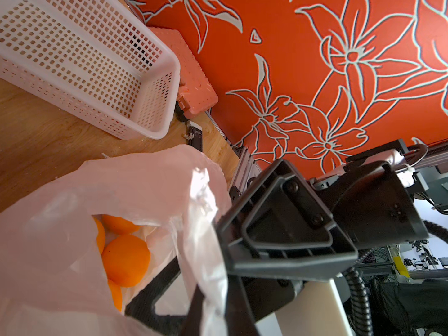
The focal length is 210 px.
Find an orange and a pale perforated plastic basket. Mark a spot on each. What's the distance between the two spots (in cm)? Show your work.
Orange: pixel (126, 255), depth ≈ 32.6 cm
Pale perforated plastic basket: pixel (33, 21), depth ≈ 40.2 cm
Offset in the image plane ≈ 44.0 cm
Depth offset = 40.2 - 32.6 = 7.6 cm
Total distance = √(offset in the image plane² + depth offset²) = √(44.0² + 7.6²) = 44.7 cm
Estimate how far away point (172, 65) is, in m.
0.53
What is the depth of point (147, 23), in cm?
74.4
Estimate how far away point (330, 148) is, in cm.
75.5
